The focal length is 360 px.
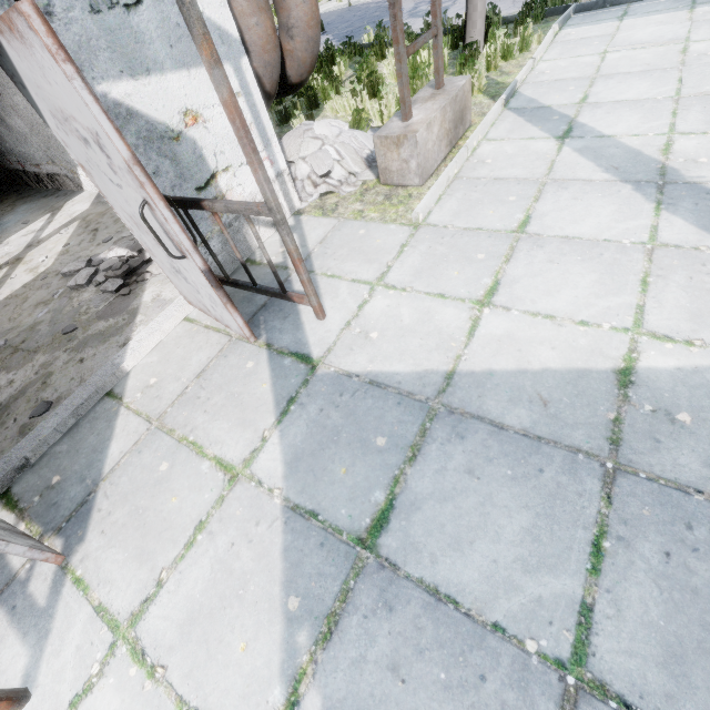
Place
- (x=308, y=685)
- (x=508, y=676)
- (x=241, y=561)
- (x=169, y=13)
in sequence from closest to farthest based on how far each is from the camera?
1. (x=508, y=676)
2. (x=308, y=685)
3. (x=241, y=561)
4. (x=169, y=13)

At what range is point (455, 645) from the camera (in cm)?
161

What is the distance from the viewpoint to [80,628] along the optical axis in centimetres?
203

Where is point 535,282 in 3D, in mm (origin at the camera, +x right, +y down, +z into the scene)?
(1469, -592, 2893)

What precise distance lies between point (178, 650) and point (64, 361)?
3039mm

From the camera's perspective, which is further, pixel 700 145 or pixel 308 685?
pixel 700 145

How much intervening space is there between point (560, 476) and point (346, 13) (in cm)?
2086

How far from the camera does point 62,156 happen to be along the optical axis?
6680 mm

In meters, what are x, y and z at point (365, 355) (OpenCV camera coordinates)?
(0.08, 0.00, 2.82)

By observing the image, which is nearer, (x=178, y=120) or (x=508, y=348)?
(x=508, y=348)

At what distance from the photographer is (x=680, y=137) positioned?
371 centimetres

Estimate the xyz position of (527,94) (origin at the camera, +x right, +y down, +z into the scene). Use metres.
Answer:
(2.59, -3.91, 5.34)

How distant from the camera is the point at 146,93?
2938 mm

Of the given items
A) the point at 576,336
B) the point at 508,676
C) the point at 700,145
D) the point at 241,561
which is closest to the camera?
the point at 508,676

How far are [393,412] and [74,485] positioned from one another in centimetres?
247

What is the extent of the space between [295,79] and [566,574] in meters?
6.55

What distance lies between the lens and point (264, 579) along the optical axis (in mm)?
1963

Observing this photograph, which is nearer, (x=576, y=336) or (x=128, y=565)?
(x=128, y=565)

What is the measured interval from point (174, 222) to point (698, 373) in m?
3.33

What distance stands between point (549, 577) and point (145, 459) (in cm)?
270

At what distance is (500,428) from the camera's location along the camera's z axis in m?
2.19

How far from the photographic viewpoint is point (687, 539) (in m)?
1.65

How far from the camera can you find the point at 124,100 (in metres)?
2.82
